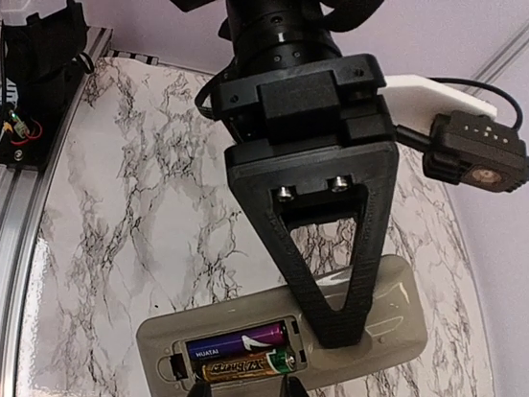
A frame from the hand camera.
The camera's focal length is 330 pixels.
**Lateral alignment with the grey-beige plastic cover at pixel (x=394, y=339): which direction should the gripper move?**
Right

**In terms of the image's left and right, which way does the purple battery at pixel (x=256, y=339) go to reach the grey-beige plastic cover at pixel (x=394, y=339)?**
Right

